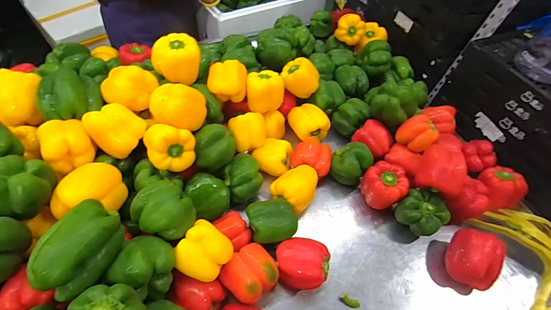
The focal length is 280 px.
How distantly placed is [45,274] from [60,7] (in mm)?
2252

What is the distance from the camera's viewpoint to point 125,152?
518mm

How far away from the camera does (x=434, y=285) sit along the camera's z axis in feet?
1.82

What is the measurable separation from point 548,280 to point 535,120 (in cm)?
33.2

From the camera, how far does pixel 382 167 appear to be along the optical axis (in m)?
0.60

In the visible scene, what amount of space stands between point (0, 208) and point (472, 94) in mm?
969

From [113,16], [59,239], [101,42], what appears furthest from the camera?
[101,42]

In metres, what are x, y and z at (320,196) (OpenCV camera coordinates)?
(0.108, 0.099, 0.662)

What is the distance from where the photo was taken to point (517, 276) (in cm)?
56.8

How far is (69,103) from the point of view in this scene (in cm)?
50.4

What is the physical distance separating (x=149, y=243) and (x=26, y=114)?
36.5 centimetres

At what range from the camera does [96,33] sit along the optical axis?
5.241 feet

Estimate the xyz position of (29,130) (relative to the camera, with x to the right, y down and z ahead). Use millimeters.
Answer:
(-461, -45, 525)

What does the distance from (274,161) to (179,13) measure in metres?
0.75

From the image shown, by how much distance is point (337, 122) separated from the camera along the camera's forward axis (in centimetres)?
75.0

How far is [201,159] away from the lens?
0.57 metres

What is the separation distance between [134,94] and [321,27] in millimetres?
732

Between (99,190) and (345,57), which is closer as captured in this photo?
(99,190)

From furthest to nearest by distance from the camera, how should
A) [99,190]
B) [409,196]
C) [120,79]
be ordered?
[409,196], [120,79], [99,190]

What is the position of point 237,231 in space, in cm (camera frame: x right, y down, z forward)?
(-7.1, 14.3, 52.1)

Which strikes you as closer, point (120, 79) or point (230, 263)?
point (230, 263)

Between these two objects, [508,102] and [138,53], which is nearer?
[508,102]

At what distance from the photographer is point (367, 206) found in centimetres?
64.4
